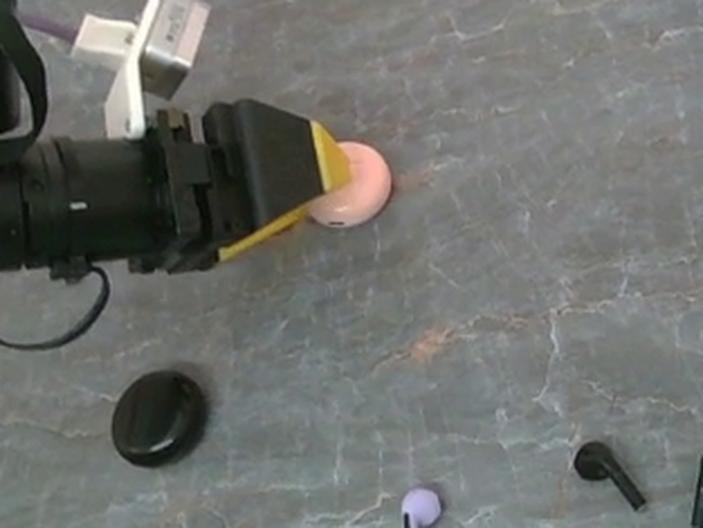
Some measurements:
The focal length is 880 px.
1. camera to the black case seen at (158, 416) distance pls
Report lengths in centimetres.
roughly 43.8 centimetres
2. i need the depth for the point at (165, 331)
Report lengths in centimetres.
roughly 48.9 centimetres
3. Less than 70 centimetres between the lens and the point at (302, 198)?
yes
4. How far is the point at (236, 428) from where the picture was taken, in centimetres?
roughly 43.9 centimetres
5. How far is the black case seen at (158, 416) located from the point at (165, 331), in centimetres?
roughly 6.4 centimetres
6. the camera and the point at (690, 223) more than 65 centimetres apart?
no
